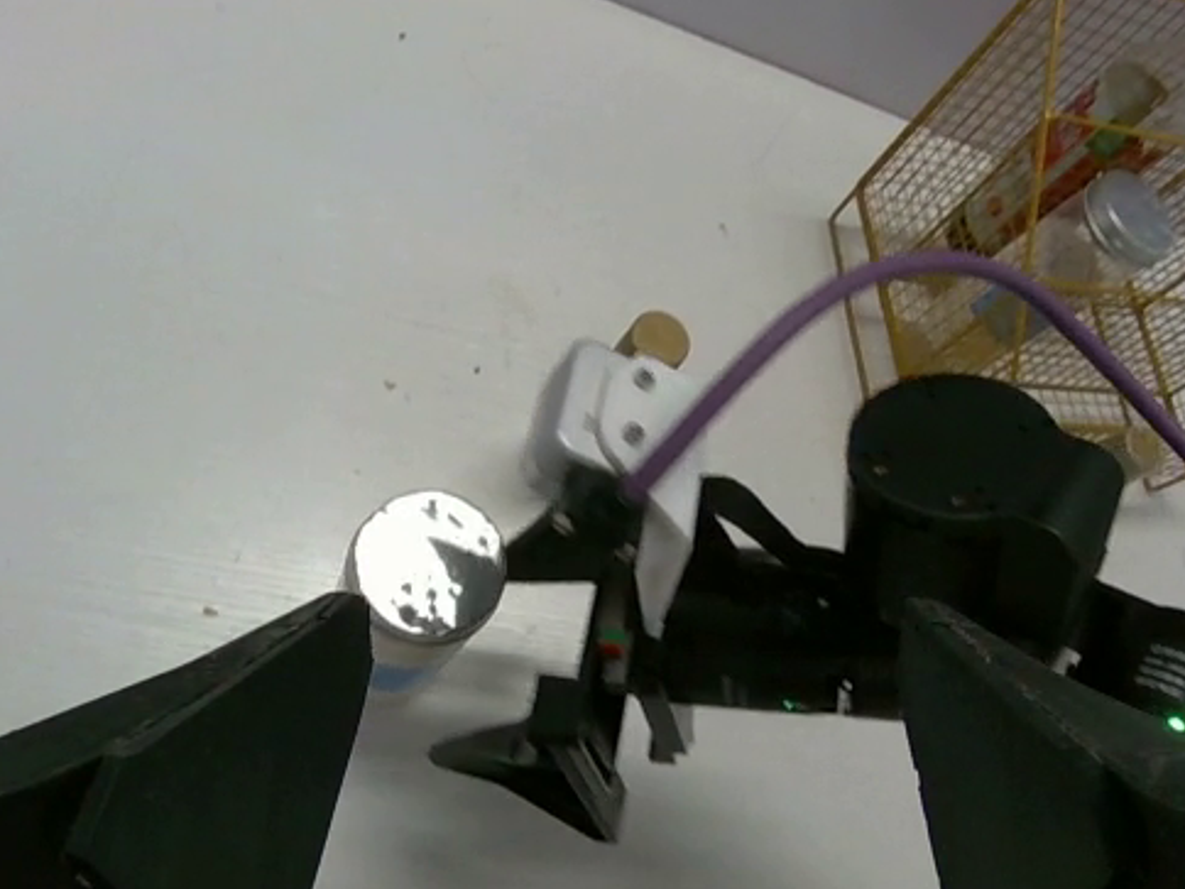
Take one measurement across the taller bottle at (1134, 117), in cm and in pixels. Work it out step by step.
True size ≈ 6.0 cm
Opposite edges: (1104, 70), (1160, 156)
Size in pixels = √((1160 − 1104)² + (156 − 70)²) = 103 px
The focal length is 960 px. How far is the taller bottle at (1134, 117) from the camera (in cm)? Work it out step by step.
Depth = focal length × true size / size in pixels = 960 × 6.0 / 103 = 55.9 cm
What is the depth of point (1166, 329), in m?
0.780
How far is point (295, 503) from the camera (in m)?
0.489
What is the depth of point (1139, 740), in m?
0.088
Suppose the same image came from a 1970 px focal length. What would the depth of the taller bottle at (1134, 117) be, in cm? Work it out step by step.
Depth = focal length × true size / size in pixels = 1970 × 6.0 / 103 = 114.8 cm
